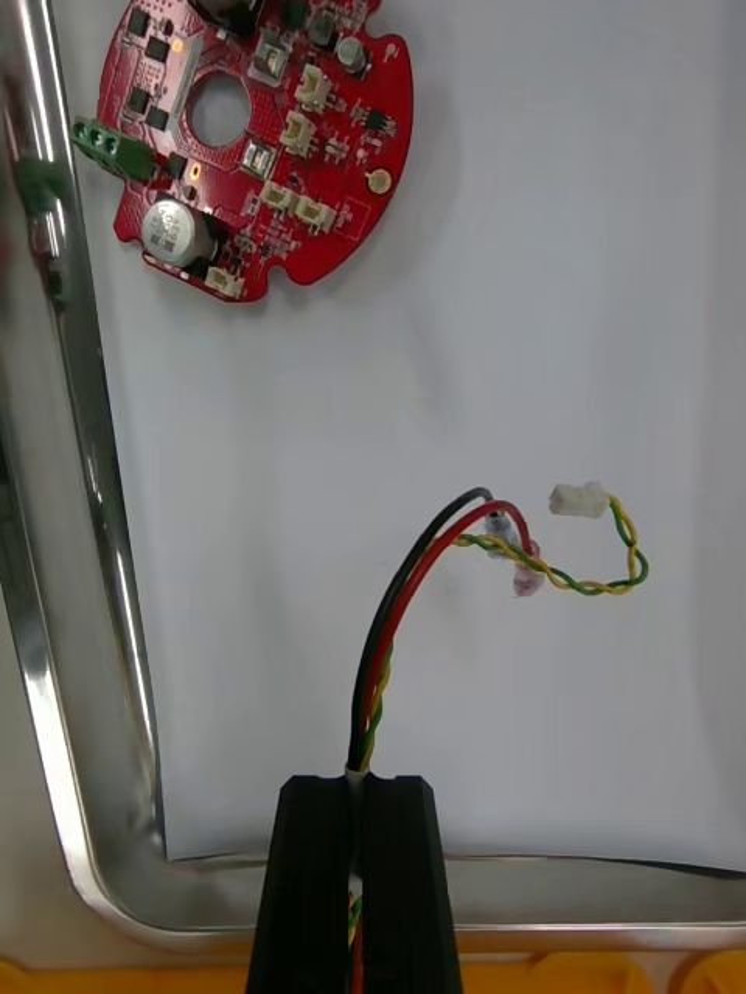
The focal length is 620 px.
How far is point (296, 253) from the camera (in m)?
0.17
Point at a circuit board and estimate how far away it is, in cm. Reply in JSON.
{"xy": [313, 171], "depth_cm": 16.2}
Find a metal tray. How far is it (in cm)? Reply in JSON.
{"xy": [76, 623], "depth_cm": 19.1}
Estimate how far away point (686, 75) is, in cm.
16.4
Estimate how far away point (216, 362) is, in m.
0.19
